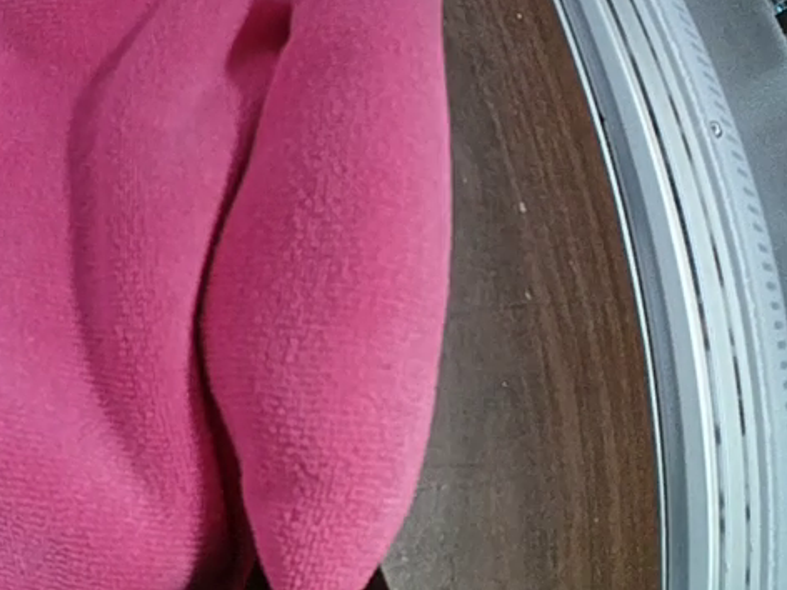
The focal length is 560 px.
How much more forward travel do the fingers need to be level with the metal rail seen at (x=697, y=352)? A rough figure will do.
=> 10 cm
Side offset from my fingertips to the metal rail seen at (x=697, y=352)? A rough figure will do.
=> right: 16 cm
